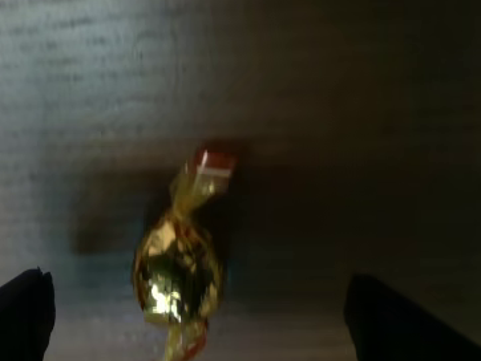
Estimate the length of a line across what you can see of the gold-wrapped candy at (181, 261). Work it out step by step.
Real size ~ 1.9 cm
Edges: (135, 257), (221, 266)
Apparent size = sqrt((221 - 135)**2 + (266 - 257)**2) = 86 px
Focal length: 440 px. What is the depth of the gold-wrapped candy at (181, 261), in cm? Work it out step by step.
Depth = focal length * real size / apparent size = 440 * 1.9 / 86 = 9.7 cm
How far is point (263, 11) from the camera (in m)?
0.09
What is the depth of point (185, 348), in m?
0.10
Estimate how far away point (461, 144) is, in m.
0.10
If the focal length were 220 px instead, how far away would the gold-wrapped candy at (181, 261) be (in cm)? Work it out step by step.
Depth = focal length * real size / apparent size = 220 * 1.9 / 86 = 4.9 cm
